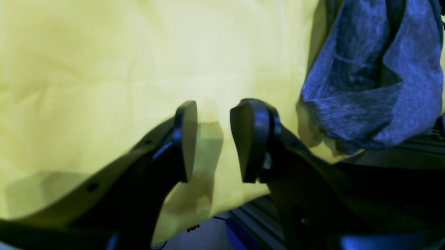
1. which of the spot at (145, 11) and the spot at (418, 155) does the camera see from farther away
The spot at (418, 155)
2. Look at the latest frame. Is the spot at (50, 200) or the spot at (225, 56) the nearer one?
The spot at (50, 200)
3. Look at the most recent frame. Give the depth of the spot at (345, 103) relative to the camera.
Around 15.3 cm
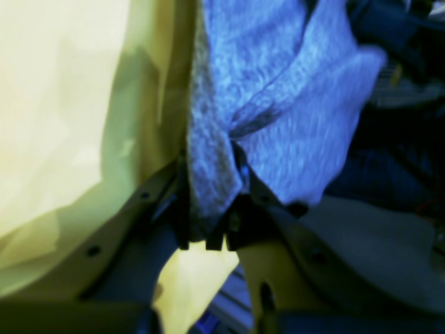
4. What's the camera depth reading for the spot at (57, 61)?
Around 9.2 cm
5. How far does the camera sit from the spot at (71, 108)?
Around 9.9 cm
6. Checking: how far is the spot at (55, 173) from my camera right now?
Around 9.9 cm
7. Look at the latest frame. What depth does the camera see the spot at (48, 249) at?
Around 10.3 cm
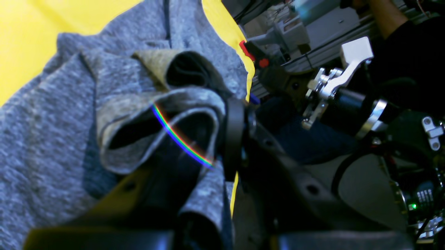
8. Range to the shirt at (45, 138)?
Around 10.9 cm
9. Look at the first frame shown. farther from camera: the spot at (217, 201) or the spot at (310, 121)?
The spot at (310, 121)
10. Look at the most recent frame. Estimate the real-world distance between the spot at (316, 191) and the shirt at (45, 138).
Around 14.4 cm
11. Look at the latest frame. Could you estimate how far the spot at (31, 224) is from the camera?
Around 9.6 cm
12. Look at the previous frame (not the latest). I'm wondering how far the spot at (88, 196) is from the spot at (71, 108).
Around 3.9 cm
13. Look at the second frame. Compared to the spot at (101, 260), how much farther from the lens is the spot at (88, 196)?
Around 5.4 cm
